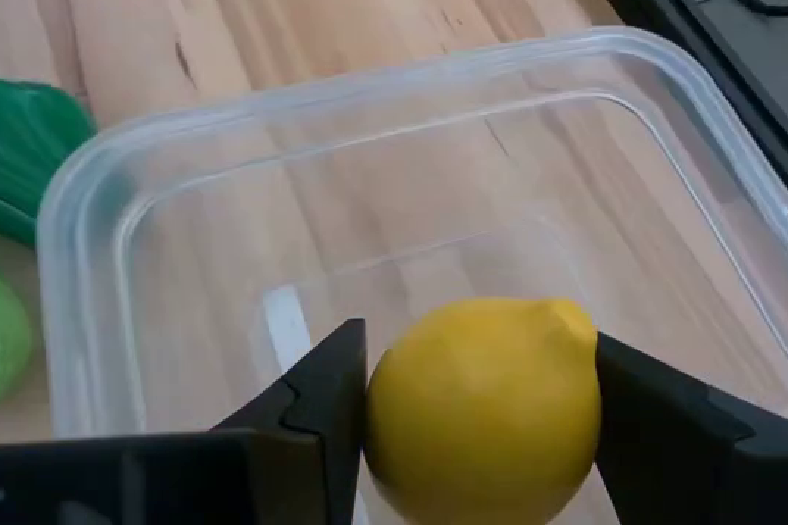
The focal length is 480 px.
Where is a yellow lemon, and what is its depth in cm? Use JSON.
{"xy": [484, 394], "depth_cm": 7.9}
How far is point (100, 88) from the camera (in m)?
0.19
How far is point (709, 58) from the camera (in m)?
0.21
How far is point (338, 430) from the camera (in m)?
0.07
